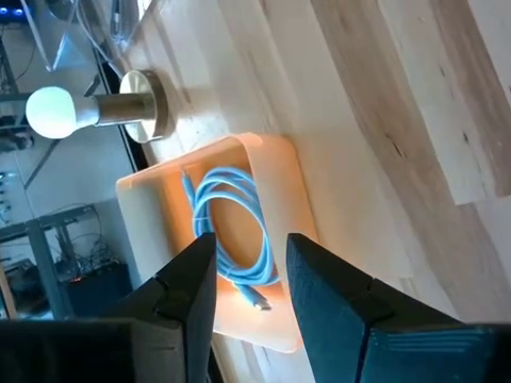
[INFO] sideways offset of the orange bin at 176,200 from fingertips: Left 7.7 centimetres
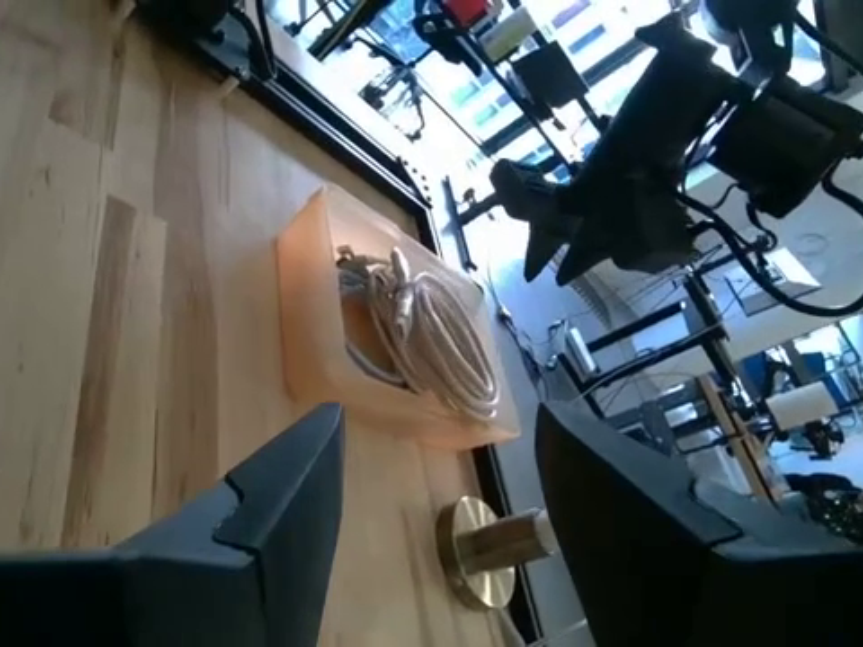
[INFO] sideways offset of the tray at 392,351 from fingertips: Left 1.4 centimetres
